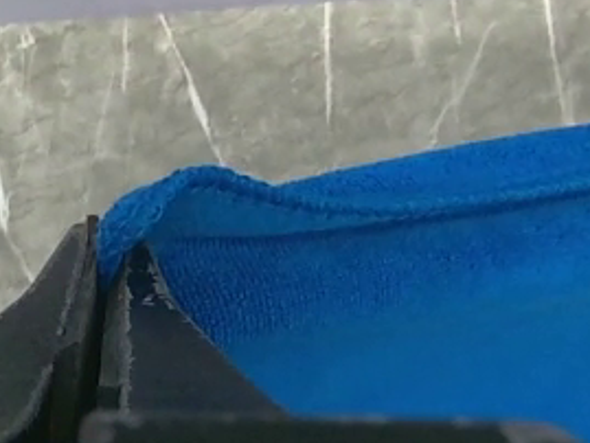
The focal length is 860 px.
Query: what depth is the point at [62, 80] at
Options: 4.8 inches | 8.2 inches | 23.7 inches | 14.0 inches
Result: 14.0 inches
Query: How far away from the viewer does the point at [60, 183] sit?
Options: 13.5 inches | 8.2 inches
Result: 13.5 inches
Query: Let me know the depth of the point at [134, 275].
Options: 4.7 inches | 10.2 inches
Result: 4.7 inches
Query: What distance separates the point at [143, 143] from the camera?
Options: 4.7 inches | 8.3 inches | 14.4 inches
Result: 14.4 inches
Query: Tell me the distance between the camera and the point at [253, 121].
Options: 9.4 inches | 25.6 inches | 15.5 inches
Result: 15.5 inches
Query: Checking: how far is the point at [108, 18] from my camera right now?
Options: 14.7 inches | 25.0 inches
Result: 14.7 inches
